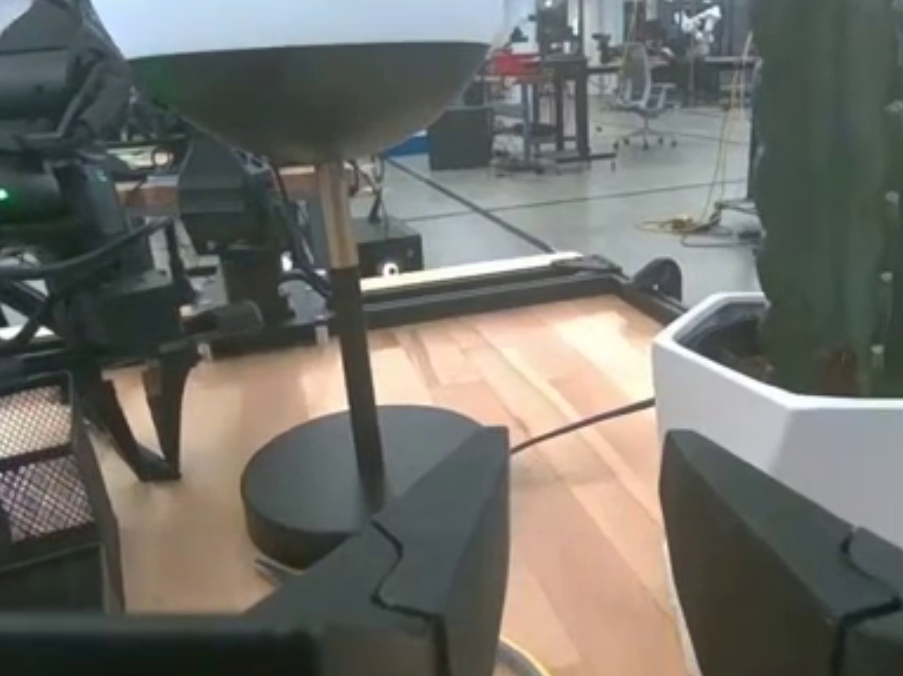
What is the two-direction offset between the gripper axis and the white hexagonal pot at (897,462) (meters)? right by 0.116, down by 0.065
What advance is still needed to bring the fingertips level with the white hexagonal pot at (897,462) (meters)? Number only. 0.128
